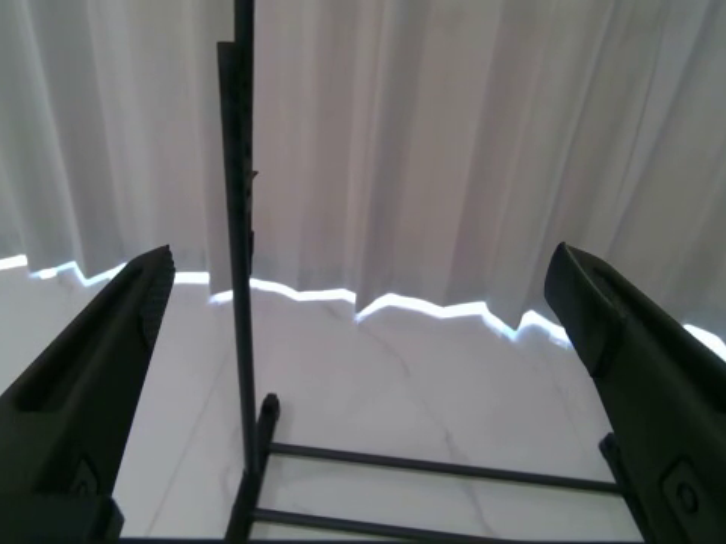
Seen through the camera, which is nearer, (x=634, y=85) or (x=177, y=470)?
(x=177, y=470)

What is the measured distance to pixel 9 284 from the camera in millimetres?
1282

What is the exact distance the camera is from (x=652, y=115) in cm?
113.7

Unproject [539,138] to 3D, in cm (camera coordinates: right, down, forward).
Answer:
(41.2, -31.3, 118.4)

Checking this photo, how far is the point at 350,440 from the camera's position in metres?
1.015

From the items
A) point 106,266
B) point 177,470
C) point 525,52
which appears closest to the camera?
point 177,470

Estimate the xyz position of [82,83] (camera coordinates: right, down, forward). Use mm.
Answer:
(-687, -463, 1148)

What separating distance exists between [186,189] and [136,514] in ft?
2.600

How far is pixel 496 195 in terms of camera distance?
127.4cm

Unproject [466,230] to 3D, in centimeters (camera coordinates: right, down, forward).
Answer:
(27.2, -10.8, 131.5)

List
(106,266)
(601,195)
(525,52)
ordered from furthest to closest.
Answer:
(106,266) → (601,195) → (525,52)

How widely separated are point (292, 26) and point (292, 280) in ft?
2.180

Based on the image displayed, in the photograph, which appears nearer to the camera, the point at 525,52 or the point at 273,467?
the point at 273,467

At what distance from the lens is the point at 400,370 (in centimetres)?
120.7

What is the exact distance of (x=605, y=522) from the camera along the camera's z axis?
91.6cm

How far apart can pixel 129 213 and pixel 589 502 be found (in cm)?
129.4

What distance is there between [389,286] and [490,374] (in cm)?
36.8

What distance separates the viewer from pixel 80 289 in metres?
1.311

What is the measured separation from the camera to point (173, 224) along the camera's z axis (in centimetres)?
133.4

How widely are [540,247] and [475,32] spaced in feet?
1.777

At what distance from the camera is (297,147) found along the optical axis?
1.225 metres

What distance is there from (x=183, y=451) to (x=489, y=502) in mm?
588

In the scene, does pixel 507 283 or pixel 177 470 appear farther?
pixel 507 283
